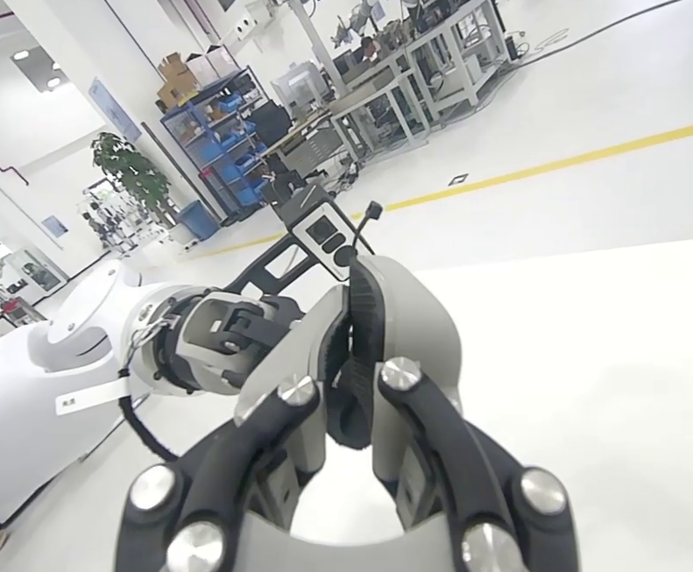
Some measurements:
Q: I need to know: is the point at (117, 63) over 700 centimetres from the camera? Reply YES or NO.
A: NO.
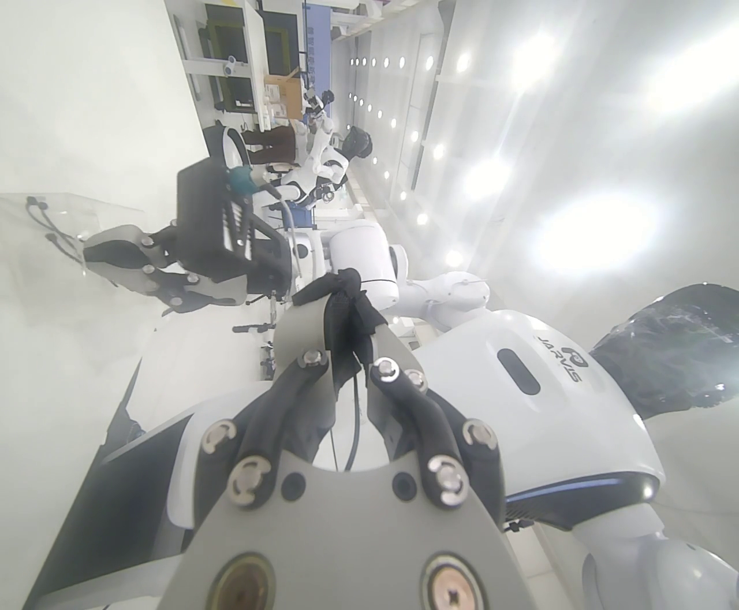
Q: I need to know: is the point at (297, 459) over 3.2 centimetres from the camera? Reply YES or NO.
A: YES.
